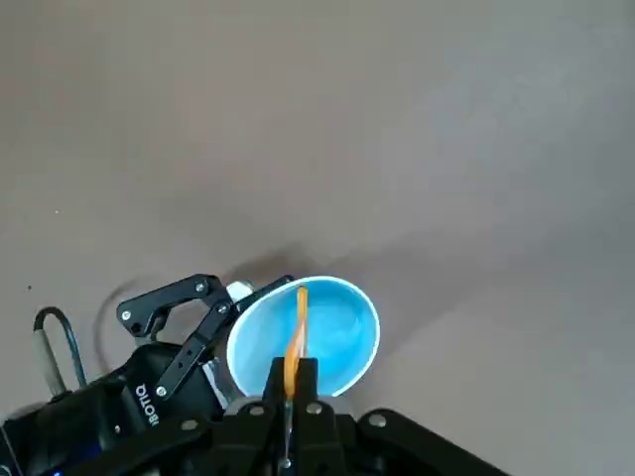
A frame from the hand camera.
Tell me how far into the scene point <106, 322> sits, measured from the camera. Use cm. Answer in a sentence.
It's about 32.4 cm away.

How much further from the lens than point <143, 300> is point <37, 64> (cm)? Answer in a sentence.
The gap is 10.5 cm.

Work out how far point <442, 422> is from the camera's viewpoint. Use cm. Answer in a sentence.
Point <442, 422> sits about 27.4 cm away.

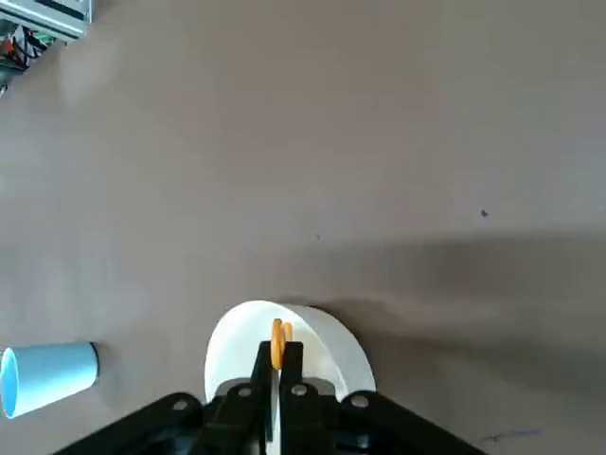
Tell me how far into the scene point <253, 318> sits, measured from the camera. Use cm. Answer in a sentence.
It's about 23.3 cm away.

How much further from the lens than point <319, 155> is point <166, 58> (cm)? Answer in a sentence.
The gap is 11.2 cm.

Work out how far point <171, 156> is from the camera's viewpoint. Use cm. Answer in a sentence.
Point <171, 156> sits about 35.2 cm away.

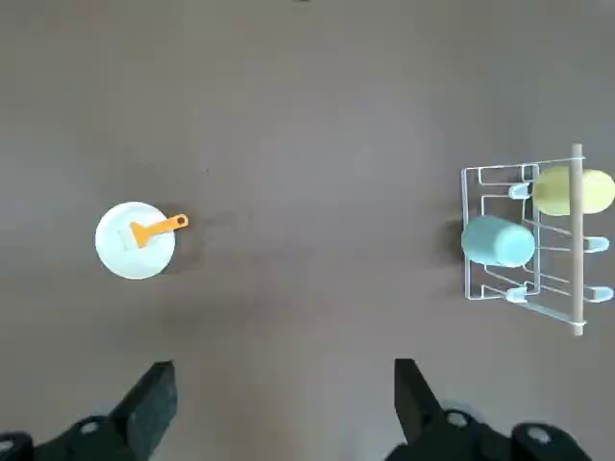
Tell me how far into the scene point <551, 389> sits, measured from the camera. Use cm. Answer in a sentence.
It's about 67.5 cm away.

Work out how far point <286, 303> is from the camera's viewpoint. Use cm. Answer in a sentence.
Point <286, 303> sits about 63.6 cm away.

